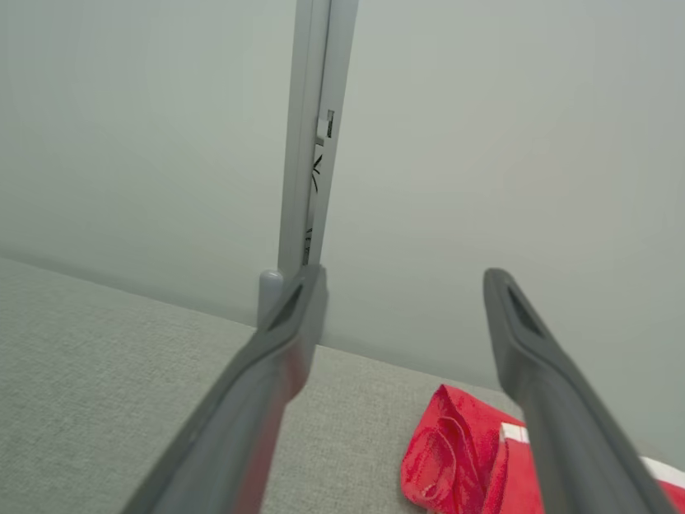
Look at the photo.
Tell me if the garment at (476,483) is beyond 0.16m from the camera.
yes
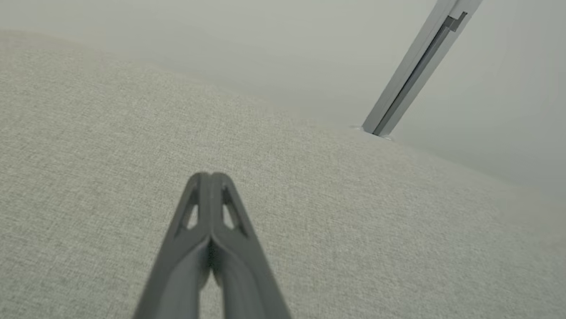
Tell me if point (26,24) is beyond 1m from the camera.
no
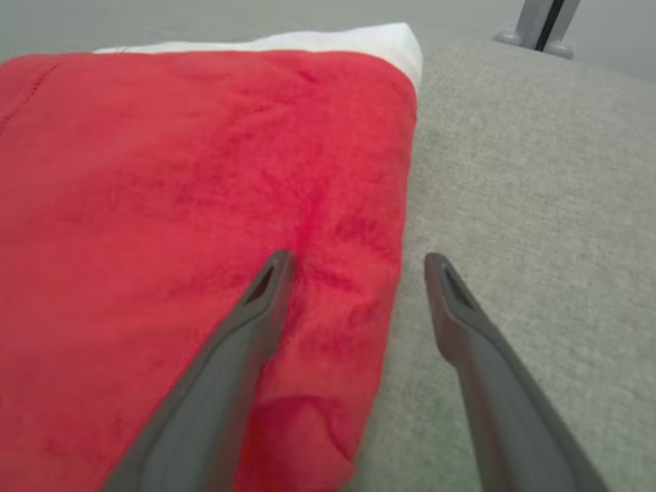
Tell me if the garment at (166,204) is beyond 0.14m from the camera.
no
